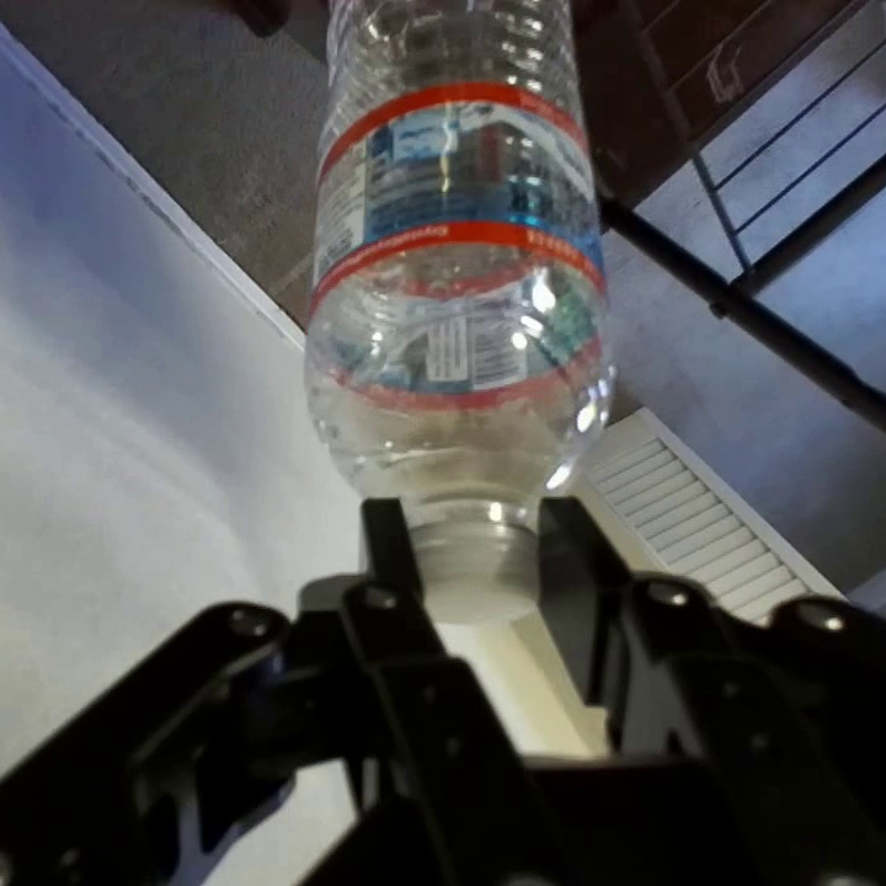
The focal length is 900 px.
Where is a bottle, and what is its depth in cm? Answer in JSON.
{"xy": [458, 355], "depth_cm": 17.1}
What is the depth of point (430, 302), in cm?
17.4
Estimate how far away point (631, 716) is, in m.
0.124
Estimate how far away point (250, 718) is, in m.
0.116
